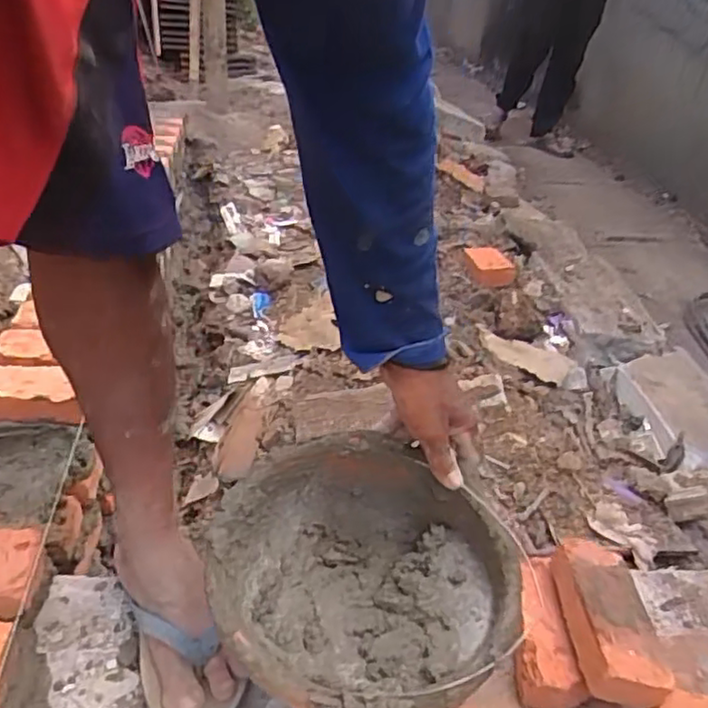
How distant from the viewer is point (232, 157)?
2428 mm

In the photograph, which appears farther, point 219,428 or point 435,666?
point 219,428

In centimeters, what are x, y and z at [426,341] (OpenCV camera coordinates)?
(6.1, -1.0, 55.4)

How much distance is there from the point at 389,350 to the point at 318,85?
212mm

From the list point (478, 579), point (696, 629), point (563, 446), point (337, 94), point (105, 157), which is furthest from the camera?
point (563, 446)

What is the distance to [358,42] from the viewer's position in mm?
419

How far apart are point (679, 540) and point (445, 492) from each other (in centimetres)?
55.7

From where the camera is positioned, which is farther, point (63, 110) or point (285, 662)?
point (285, 662)

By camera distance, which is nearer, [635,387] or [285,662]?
[285,662]

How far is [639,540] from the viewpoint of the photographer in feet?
3.075

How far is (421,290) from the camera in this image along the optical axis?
1.739 ft

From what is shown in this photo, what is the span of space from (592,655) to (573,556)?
0.116m

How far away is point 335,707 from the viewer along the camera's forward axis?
0.500 metres

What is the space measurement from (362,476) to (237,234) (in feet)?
4.414

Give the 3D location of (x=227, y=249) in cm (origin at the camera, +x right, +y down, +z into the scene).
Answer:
(-34.9, -28.9, 183.0)

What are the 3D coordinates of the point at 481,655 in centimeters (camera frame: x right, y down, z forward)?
(10.2, 24.3, 53.2)

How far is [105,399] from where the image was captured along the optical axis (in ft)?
2.125

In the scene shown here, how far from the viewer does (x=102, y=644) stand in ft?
2.251

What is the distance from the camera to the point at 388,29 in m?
0.412

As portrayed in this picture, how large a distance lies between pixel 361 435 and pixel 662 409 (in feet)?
2.724

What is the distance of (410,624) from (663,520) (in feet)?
1.944

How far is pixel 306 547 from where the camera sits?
61.9 cm

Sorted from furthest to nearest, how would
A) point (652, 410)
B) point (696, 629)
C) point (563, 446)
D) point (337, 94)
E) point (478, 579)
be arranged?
point (652, 410) > point (563, 446) > point (696, 629) > point (478, 579) > point (337, 94)
